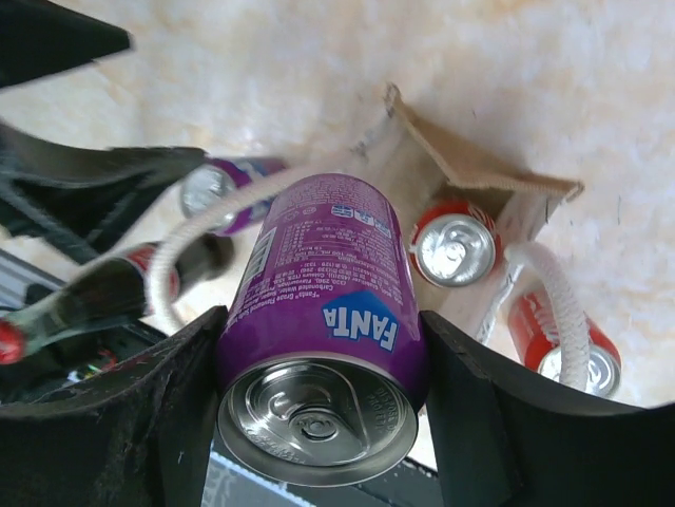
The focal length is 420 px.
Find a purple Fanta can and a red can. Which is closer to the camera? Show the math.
Purple Fanta can: pixel (322, 358), depth ≈ 9.7 cm
Red can: pixel (456, 243), depth ≈ 28.8 cm
Comparison: 9.7 < 28.8
Answer: purple Fanta can
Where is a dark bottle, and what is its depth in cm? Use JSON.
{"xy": [103, 298], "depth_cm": 30.5}
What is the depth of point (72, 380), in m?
0.49
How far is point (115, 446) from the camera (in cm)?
6.4
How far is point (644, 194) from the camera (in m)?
0.35
